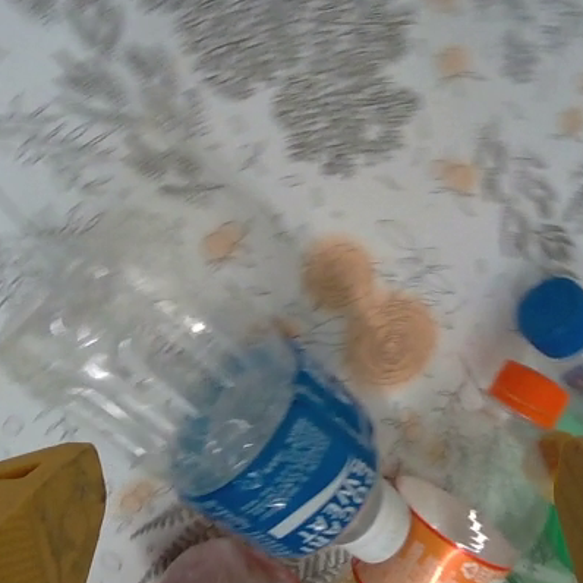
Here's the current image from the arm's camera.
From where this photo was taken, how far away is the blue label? It's about 0.173 m away.
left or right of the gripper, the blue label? Going by the photo, left.
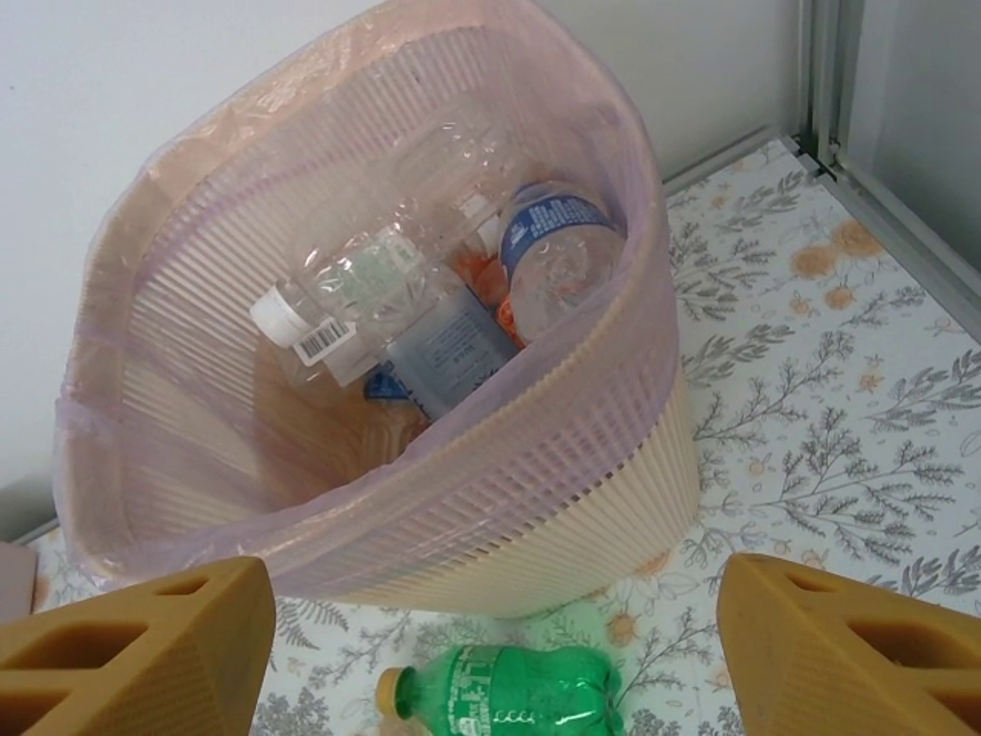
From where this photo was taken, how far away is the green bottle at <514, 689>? It's about 0.359 m away.
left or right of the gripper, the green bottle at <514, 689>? Going by the photo, right.
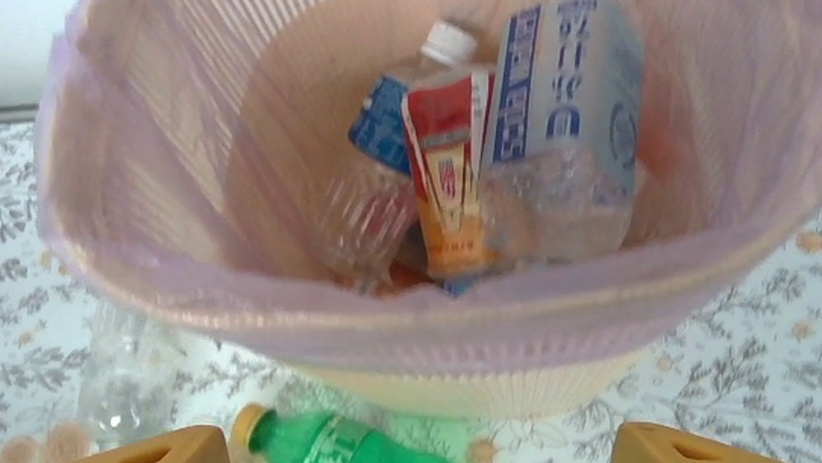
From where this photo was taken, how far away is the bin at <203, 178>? It's about 0.267 m away.
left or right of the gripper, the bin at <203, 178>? Going by the photo, left.
